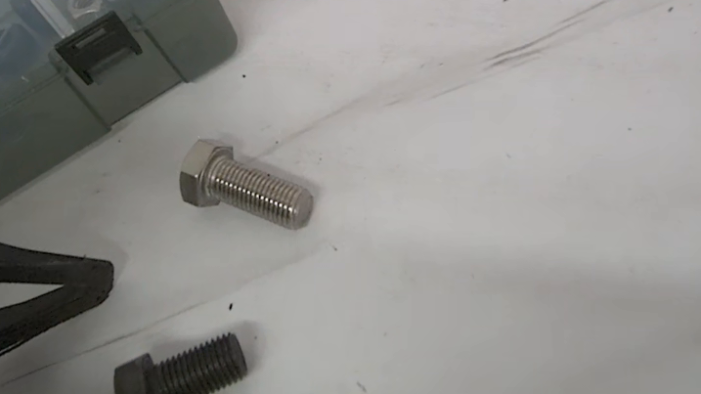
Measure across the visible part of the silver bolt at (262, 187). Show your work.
True size ~ 5.1 cm
Opposite edges: (182, 168), (312, 200)
Apparent size = sqrt((312 - 182)**2 + (200 - 168)**2) = 134 px
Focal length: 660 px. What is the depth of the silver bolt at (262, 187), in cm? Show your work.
Distance = focal length * true size / apparent size = 660 * 5.1 / 134 = 25.1 cm
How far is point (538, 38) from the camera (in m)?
0.261
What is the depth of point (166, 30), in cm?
27.5
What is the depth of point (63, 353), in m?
0.251
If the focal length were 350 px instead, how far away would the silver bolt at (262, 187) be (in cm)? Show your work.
Distance = focal length * true size / apparent size = 350 * 5.1 / 134 = 13.3 cm
